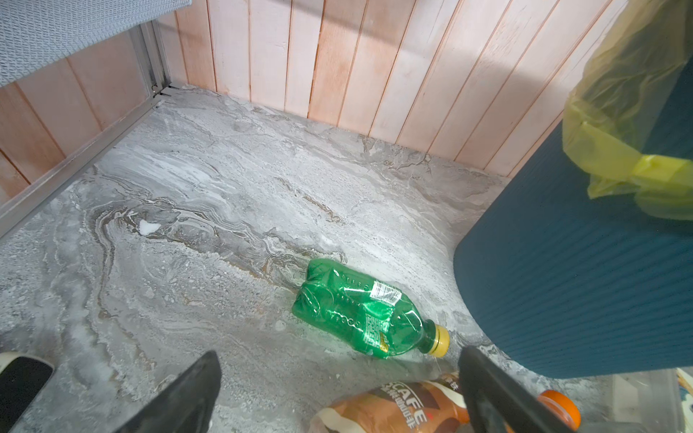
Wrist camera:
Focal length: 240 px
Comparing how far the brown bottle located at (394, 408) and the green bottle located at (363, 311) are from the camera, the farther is the green bottle.
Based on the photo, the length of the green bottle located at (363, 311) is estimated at 157 mm.
